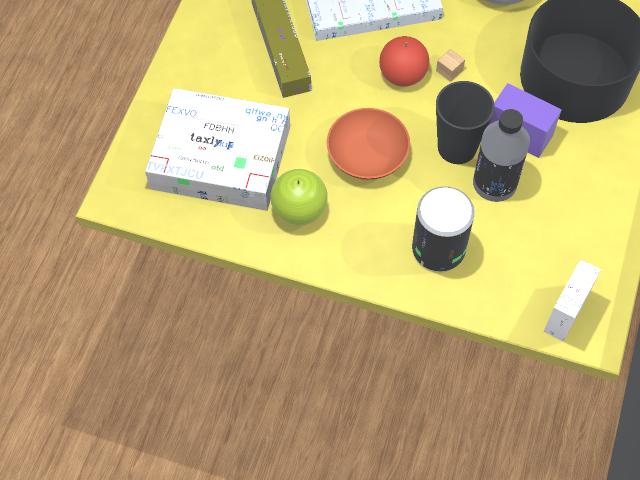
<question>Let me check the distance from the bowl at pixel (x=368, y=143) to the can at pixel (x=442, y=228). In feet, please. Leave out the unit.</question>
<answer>0.8</answer>
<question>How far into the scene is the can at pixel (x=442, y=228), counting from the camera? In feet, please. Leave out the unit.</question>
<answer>4.6</answer>
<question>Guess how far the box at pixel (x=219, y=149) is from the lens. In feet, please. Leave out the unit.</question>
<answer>5.0</answer>
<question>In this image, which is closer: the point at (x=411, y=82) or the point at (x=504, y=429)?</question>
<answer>point at (x=411, y=82)</answer>
